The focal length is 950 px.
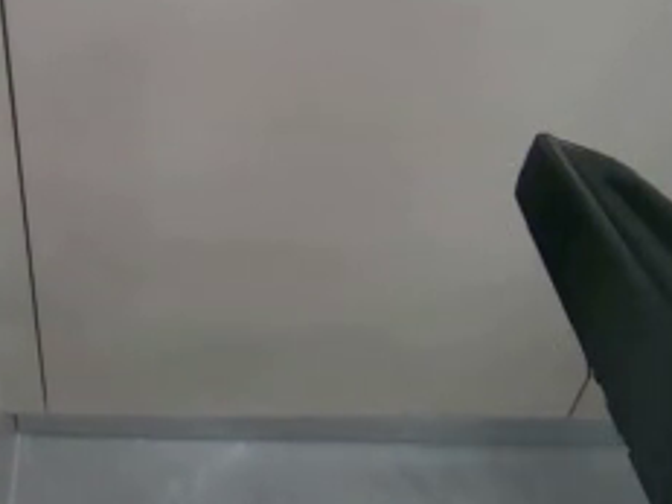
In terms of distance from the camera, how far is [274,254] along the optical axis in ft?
2.017

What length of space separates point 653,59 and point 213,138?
229 millimetres

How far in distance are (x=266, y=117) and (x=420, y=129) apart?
3.35 inches

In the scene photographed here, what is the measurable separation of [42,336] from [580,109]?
0.373 metres

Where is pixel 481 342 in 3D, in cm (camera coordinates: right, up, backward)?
(9.5, -6.1, -70.5)

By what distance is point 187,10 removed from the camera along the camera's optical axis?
47.5 cm

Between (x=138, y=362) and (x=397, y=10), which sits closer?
(x=397, y=10)

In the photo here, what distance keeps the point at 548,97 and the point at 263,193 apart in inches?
6.42

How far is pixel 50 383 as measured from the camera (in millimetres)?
692

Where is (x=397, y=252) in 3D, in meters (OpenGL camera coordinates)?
(0.034, 0.001, -0.623)

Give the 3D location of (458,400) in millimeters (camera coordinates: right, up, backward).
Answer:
(86, -111, -767)

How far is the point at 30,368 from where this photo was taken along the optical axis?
26.68 inches

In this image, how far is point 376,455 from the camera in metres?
0.812

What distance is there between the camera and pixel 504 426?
84.8 cm

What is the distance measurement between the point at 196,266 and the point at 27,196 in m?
0.120

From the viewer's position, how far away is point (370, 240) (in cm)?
61.1

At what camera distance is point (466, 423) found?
0.835 meters

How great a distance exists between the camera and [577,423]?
855 mm

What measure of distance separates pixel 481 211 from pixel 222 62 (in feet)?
0.624
